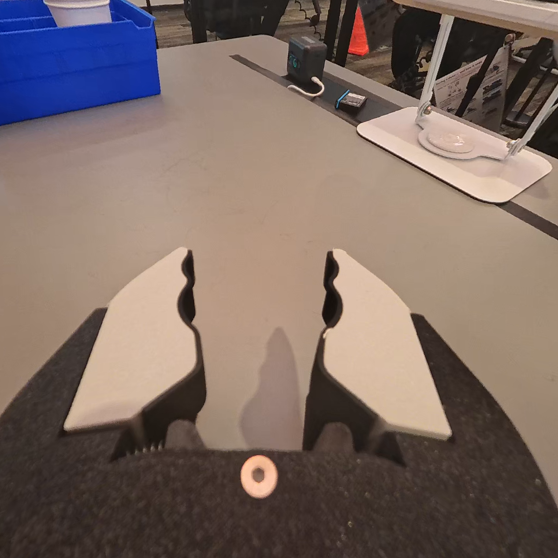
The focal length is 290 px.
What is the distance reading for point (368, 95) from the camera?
53.6cm

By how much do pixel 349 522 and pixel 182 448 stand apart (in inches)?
1.21

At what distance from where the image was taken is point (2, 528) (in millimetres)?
44

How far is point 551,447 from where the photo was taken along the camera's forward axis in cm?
19.8

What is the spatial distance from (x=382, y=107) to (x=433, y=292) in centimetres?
39.3

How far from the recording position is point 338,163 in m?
0.389

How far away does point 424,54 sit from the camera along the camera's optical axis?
2.414 metres

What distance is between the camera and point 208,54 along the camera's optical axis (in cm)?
63.2

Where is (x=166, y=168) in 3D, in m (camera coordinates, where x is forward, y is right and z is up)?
(0.355, -0.142, 0.138)

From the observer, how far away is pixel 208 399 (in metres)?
0.196

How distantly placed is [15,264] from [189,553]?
30.9 cm

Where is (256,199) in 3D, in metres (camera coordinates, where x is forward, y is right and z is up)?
(0.332, -0.027, 0.091)

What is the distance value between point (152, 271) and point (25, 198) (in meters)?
0.317

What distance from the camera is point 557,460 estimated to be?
194 mm

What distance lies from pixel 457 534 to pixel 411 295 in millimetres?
236

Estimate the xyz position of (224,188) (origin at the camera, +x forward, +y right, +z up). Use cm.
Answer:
(34.0, -6.6, 10.8)

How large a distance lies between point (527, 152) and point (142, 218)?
51.9 cm

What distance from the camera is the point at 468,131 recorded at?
459mm
